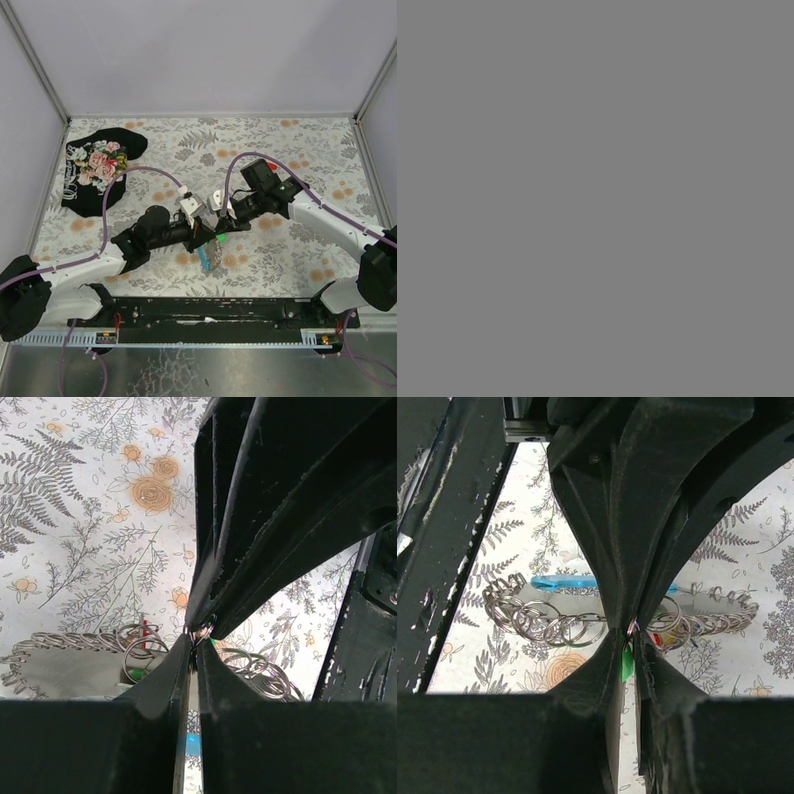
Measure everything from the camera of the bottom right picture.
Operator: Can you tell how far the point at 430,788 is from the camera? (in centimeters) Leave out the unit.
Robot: 3.1
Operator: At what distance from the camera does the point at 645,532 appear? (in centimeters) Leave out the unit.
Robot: 10.6
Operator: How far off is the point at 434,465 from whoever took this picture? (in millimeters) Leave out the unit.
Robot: 314
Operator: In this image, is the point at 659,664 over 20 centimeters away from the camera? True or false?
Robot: false
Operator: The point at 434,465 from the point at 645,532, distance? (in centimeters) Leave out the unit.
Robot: 27.8
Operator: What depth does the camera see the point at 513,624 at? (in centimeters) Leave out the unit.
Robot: 29.4
